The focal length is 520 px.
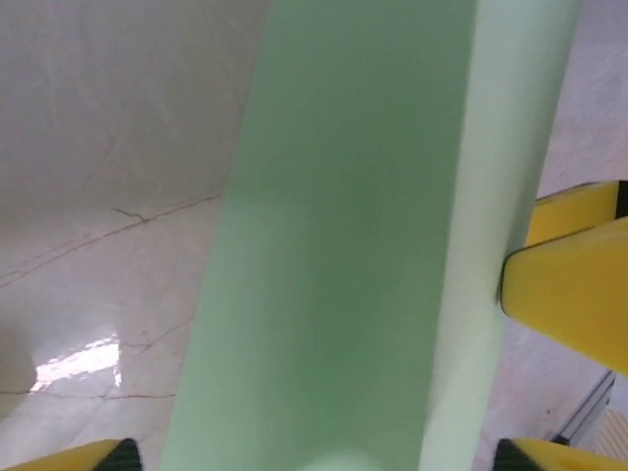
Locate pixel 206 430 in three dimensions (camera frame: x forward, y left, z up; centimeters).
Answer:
(13.1, 2.8, -5.1)

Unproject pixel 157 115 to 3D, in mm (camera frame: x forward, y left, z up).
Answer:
(107, 32, 24)

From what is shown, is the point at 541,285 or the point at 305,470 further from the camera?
the point at 305,470

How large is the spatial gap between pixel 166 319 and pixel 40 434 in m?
0.035

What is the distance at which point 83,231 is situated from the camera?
0.100m

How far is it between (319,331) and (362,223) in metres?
0.030

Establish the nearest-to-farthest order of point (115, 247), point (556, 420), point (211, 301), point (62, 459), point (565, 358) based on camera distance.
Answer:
point (62, 459) < point (115, 247) < point (211, 301) < point (565, 358) < point (556, 420)

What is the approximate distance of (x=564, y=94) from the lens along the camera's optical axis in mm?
275

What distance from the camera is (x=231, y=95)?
0.390 ft

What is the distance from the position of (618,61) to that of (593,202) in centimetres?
20.9

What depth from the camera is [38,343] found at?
98 millimetres

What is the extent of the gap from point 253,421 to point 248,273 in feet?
0.132

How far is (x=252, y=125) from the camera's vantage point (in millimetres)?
125

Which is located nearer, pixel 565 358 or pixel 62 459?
pixel 62 459

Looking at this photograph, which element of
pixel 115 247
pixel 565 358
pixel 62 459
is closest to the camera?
pixel 62 459

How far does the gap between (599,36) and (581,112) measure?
0.136 feet

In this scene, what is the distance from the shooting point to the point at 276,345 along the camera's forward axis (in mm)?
132

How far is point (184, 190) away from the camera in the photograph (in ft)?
0.377

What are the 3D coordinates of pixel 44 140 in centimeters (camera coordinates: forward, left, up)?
(9.1, 4.7, 1.7)

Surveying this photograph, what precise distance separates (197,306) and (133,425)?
31 millimetres

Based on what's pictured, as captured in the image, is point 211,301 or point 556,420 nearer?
point 211,301

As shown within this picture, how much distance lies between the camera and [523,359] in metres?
0.335

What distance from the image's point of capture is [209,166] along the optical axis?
0.389 feet
